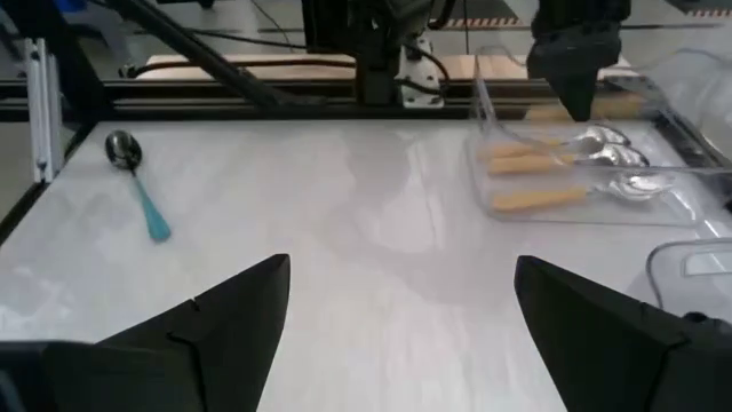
Would a gripper starting at the right edge of the image have less or more risk of hitting the teal-handled spoon seen at column 122, row 149 than one at the left edge?
Less
On which side of the blue handle seen at column 158, row 228, right or left as the camera sees it, should a brace go so it doesn't tip when the gripper pulls it sideways?
Right
Imagine a barrier running down the right edge of the frame. Which would be nearer to it sideways, the orange handle seen at column 527, row 164 or the teal-handled spoon seen at column 122, row 149?
The orange handle
If you stuck a marker halfway between the orange handle seen at column 527, row 164 and the blue handle seen at column 158, row 228, which side of the marker would the orange handle seen at column 527, row 164 be on, right or left?
Right
